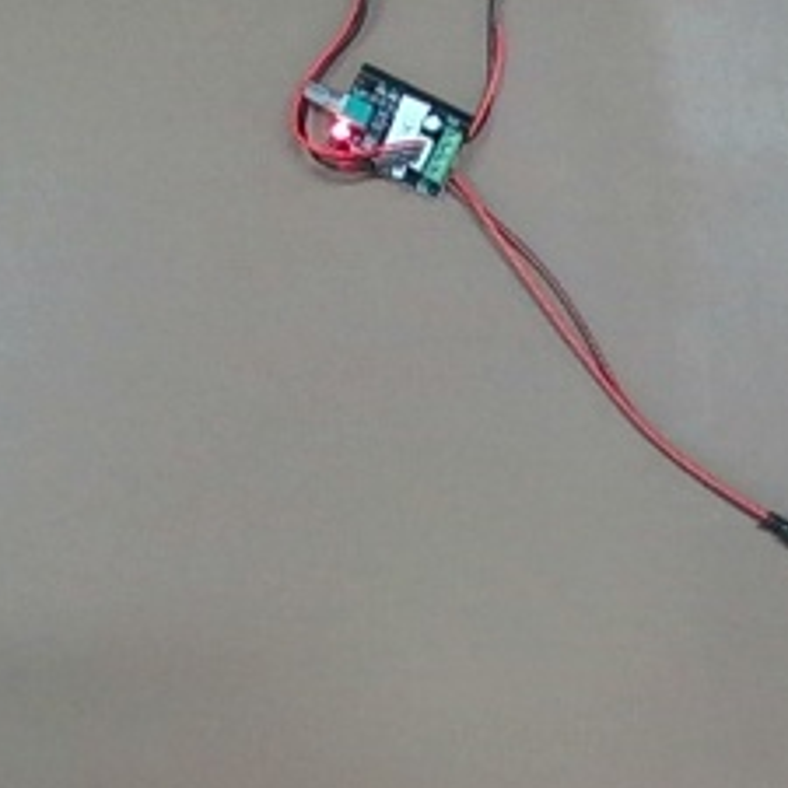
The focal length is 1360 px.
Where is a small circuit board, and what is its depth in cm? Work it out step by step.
Pixel: (404, 127)
Endpoints: (334, 99), (453, 159)
Span in pixels = √((453 − 334)² + (159 − 99)²) = 133 px
Actual span ≈ 5.2 cm
Depth = focal length × actual span / span in pixels = 1360 × 5.2 / 133 = 53.2 cm
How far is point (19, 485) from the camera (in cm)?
56.9
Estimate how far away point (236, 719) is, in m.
0.584
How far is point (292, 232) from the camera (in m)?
0.551
